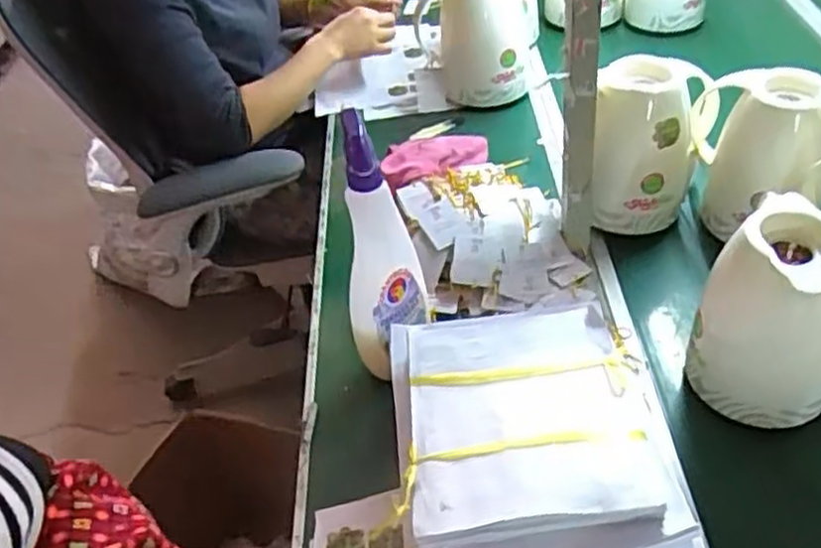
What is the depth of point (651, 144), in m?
0.761
